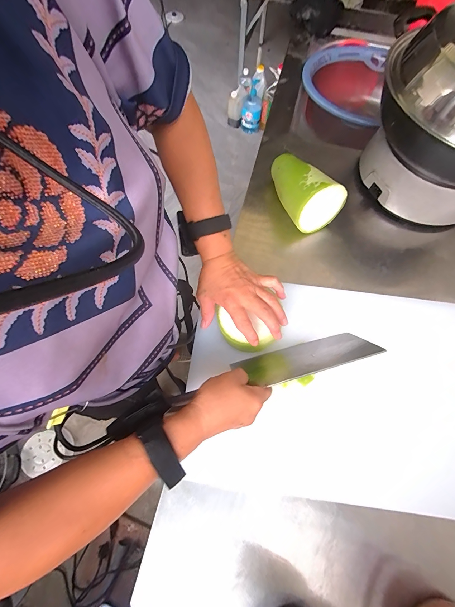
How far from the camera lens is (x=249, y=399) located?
0.315m

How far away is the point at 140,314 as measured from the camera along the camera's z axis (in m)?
0.282

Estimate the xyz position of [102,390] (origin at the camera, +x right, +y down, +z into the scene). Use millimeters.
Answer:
(-105, 73, 227)

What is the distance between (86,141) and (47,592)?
5.138ft

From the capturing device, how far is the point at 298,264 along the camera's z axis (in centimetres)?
53.4

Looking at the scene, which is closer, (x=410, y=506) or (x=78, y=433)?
(x=410, y=506)

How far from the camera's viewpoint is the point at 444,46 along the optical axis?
0.385 meters

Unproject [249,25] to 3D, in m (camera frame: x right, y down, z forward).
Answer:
(0.134, -1.660, 1.619)

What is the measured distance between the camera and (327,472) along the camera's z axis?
15.79 inches

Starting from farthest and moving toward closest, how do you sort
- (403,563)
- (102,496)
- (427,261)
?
(427,261) → (403,563) → (102,496)

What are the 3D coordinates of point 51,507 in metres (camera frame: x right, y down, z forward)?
(-0.136, 0.158, 0.210)

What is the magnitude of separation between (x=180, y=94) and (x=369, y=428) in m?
0.523

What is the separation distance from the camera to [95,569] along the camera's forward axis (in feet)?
3.159

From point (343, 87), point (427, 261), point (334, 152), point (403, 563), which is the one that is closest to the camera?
point (403, 563)

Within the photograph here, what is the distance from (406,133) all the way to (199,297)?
1.418 feet

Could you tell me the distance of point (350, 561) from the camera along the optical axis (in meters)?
0.372

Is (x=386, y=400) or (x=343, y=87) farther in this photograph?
(x=343, y=87)

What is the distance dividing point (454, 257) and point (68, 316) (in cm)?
68.8

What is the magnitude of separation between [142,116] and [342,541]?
0.587 metres

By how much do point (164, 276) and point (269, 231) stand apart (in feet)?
1.099

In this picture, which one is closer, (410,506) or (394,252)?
(410,506)

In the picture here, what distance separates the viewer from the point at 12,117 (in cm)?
14.8

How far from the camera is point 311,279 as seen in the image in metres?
0.518
